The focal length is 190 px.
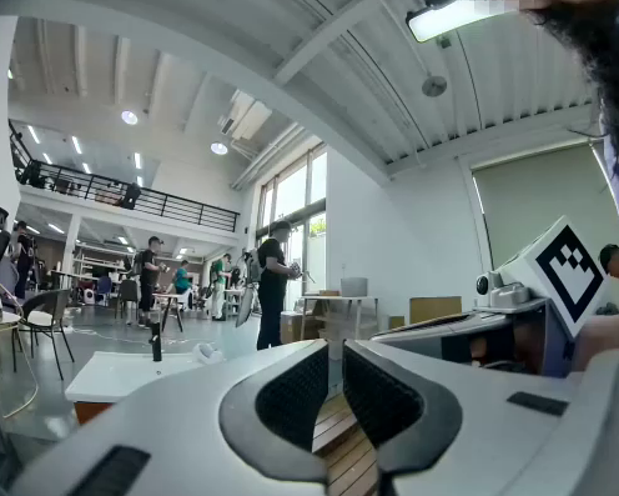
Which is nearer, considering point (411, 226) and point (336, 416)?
point (336, 416)

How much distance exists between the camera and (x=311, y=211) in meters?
4.148

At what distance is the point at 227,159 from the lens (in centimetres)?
655.0

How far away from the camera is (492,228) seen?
155.2cm

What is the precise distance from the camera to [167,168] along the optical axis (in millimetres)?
5423

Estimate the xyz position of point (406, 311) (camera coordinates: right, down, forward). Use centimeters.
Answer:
(120.5, 81.7, 212.6)

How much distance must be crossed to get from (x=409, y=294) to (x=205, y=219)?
6.562 metres

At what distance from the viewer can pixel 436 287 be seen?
6.229 ft

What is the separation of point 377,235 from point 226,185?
6223 mm

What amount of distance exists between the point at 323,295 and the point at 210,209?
553.8cm

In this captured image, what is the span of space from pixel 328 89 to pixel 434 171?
5.465ft

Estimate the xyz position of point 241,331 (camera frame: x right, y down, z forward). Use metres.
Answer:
(-1.327, 1.592, 3.419)

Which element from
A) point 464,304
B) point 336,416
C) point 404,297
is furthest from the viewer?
point 404,297

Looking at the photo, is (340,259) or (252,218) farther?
(252,218)

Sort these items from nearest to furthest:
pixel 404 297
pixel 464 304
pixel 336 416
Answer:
pixel 336 416 → pixel 464 304 → pixel 404 297

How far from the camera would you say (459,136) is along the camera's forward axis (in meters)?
1.737

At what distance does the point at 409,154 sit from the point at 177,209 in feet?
22.003

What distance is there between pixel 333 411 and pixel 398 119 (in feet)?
9.402

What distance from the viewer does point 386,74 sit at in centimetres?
124.4

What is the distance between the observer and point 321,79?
1401 millimetres

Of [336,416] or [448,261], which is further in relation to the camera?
[448,261]

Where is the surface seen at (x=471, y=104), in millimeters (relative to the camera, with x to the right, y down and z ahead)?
(1627, -1525, 1244)

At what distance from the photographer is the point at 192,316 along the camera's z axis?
14.373ft
